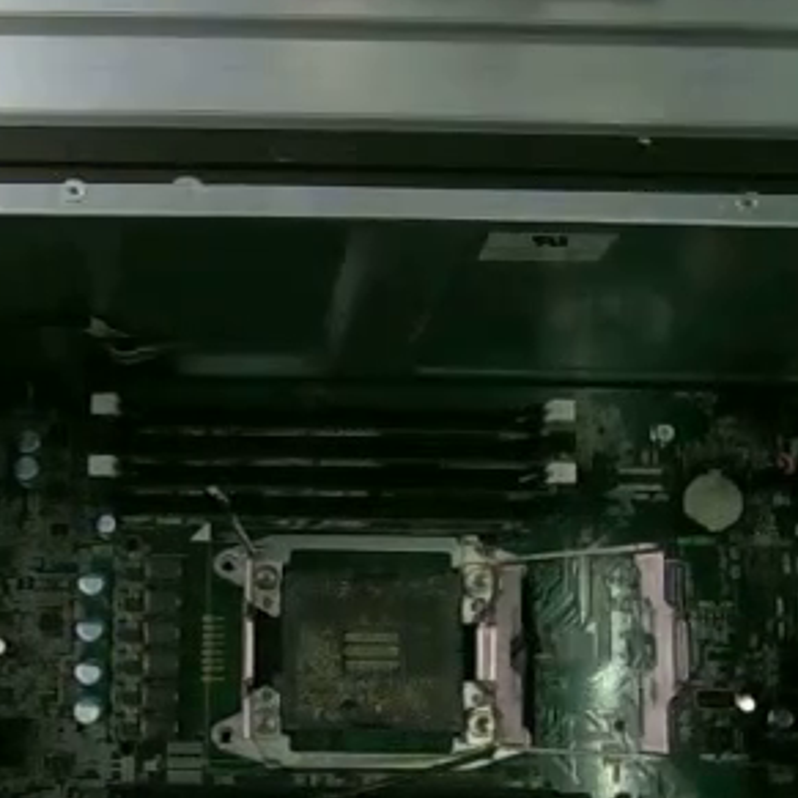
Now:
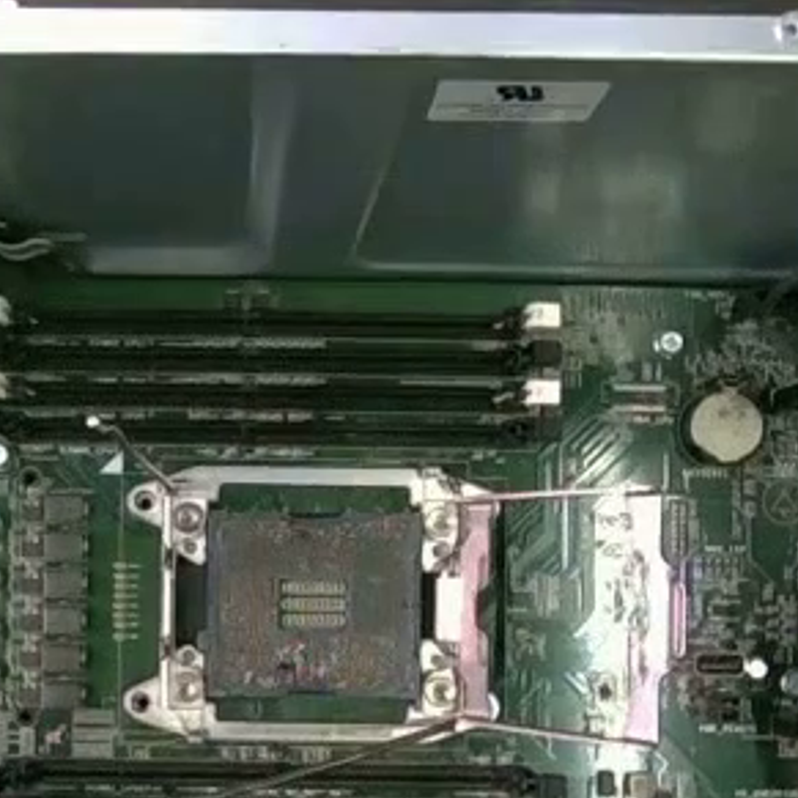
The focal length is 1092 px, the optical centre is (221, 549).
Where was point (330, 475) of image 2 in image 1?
[384, 543]
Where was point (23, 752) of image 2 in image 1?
[124, 779]
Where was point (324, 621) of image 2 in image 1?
[381, 665]
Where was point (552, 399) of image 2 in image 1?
[569, 478]
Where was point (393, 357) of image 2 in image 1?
[435, 445]
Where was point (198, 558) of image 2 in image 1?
[274, 611]
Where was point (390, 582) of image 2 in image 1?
[436, 632]
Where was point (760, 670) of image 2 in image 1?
[750, 705]
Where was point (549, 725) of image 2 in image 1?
[574, 754]
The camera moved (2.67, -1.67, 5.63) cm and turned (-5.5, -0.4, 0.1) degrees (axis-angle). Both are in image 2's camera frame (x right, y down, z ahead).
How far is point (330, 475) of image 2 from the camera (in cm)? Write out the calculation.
Match in image 1: (384, 543)
Lens distortion: small
Without the rotation = (384, 543) rotated by (5.5, 0.4, -0.1) degrees = (393, 437)
Shift in x = 393 − 330 = 63 px
Pixels from centre = 393 − 221 = 172 px
Depth = (focal length × move right − pixels from centre × move ahead) / shift = (1092 × 2.67 − 172 × 5.63) / 63 = (2915.64 − 968.36) / 63 = 1947.28 / 63 = 30.9 cm
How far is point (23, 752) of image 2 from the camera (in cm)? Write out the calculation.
Match in image 1: (124, 779)
Lens distortion: small
Without the rotation = (124, 779) rotated by (5.5, 0.4, -0.1) degrees = (133, 671)
Shift in x = 133 − 23 = 110 px
Pixels from centre = 133 − 221 = -88 px
Depth = (focal length × move right − pixels from centre × move ahead) / shift = (1092 × 2.67 − (-88) × 5.63) / 110 = (2915.64 − (-495.44)) / 110 = 3411.08 / 110 = 31.0 cm
